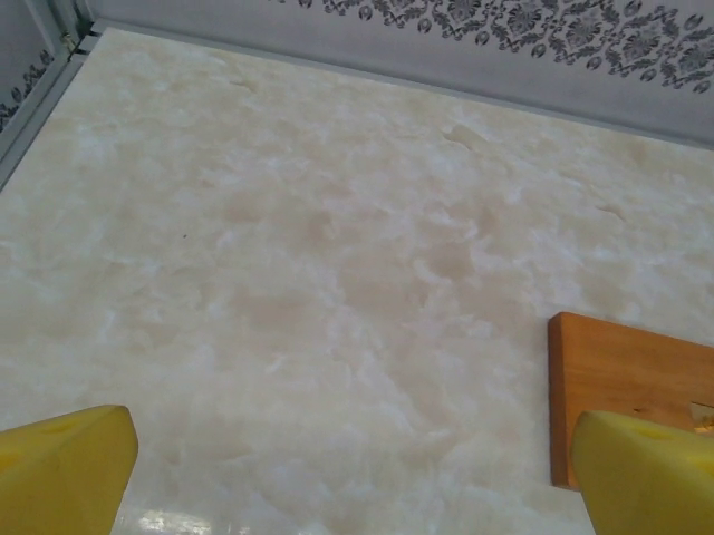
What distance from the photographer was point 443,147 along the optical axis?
0.416 meters

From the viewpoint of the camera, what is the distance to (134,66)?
410mm

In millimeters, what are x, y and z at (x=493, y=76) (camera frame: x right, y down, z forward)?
(155, -210, 469)

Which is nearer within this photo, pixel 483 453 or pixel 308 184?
pixel 483 453

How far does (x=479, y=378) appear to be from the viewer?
1.027 ft

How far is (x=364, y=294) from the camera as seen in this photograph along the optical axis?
33.2 cm

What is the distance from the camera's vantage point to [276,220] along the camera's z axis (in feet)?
1.154

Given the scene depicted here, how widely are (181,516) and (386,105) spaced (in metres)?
0.380

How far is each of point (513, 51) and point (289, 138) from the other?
25.1 cm

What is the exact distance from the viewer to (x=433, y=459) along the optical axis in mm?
282

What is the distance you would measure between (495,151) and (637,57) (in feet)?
0.585

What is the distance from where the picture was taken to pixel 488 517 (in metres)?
0.271

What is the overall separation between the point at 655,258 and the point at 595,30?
226 mm

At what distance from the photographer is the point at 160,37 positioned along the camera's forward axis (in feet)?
1.422

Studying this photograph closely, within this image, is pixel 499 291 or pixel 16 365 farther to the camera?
pixel 499 291

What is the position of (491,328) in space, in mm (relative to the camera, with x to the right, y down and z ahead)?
(108, 43, 333)

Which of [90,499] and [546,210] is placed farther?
[546,210]

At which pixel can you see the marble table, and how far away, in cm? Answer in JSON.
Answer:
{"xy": [279, 223], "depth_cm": 35.1}
